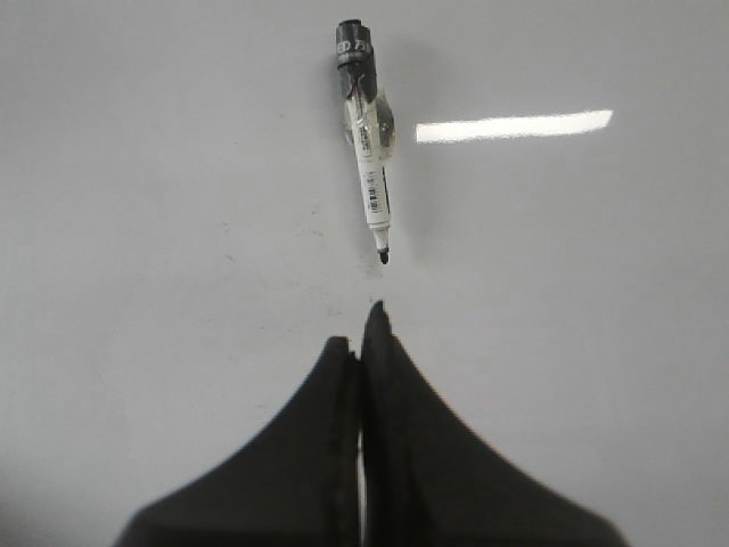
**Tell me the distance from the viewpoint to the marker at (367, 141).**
317 mm

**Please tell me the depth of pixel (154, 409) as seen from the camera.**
368 mm

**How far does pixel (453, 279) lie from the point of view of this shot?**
348 mm

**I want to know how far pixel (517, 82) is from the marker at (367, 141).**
95 mm

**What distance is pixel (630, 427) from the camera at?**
355 mm

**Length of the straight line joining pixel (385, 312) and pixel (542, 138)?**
141 mm

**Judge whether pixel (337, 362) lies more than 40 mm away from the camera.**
yep

